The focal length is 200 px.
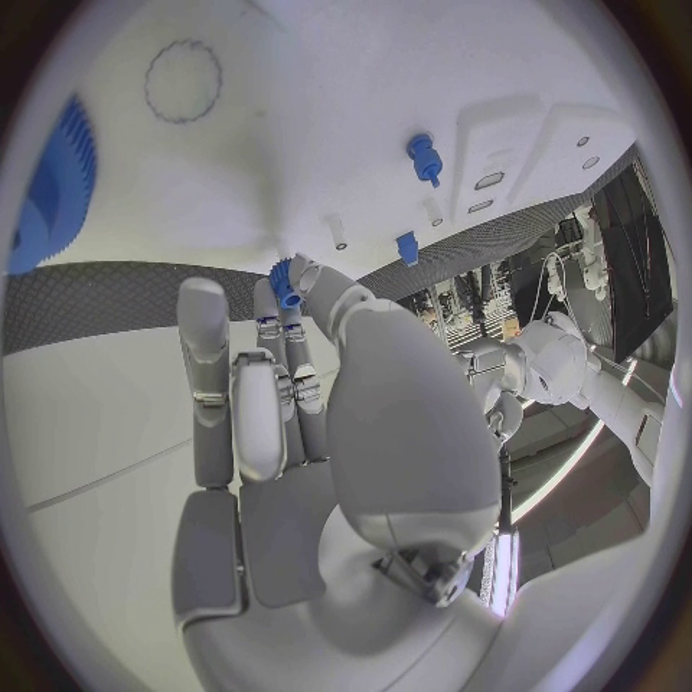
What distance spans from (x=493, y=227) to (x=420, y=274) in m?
0.18

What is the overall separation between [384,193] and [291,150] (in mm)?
71

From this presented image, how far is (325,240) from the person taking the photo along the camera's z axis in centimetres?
15.0

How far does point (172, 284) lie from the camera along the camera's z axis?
12.8cm

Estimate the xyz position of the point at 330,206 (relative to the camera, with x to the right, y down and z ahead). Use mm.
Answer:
(-6, -72, 113)

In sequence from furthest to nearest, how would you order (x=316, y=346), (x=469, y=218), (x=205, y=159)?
(x=316, y=346), (x=469, y=218), (x=205, y=159)

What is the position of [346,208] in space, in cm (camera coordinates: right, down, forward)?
(0.5, -7.5, 11.9)

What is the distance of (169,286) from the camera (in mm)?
127

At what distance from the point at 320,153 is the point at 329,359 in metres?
1.16

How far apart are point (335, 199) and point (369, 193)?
2.3 centimetres

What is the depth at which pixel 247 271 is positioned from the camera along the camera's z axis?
0.505ft

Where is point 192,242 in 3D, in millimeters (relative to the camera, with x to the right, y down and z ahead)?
(-89, -50, 91)

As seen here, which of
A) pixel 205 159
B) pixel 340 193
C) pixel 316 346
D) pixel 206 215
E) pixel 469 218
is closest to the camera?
pixel 205 159

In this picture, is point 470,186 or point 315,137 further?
point 470,186

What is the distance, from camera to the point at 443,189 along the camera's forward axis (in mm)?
116

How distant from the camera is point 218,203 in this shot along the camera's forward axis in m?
0.08

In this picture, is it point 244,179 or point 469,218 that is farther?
point 469,218

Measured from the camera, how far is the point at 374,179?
9.9 cm

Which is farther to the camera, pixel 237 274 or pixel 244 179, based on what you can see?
pixel 237 274

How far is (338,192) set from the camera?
0.10 metres

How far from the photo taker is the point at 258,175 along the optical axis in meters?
0.07
